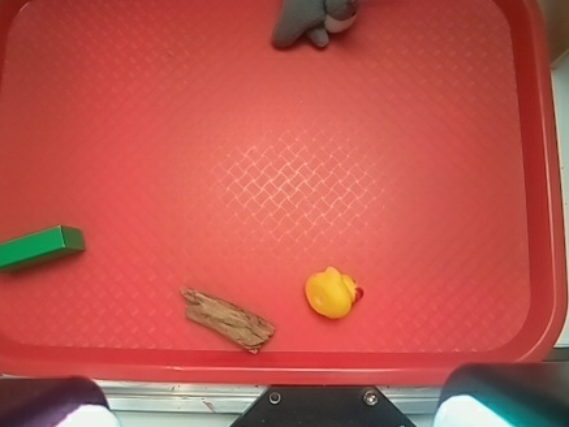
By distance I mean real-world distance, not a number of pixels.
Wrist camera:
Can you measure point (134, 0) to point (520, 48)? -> 31.5 cm
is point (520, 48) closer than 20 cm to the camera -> no
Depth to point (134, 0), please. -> 35.6 cm
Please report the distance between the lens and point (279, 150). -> 33.6 cm
